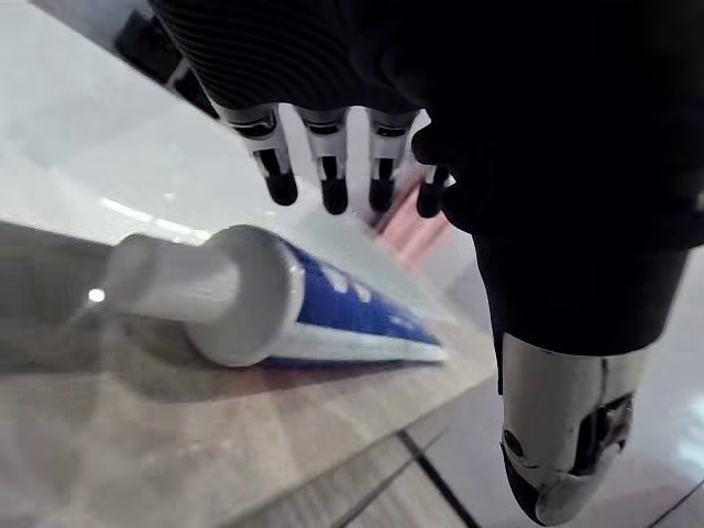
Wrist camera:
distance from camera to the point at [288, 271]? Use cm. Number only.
7.6

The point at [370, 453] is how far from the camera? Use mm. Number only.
87

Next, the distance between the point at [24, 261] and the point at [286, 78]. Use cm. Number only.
6.4

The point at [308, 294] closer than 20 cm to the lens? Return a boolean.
true

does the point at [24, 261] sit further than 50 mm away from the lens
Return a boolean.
true

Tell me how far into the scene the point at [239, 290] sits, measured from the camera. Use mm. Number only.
75

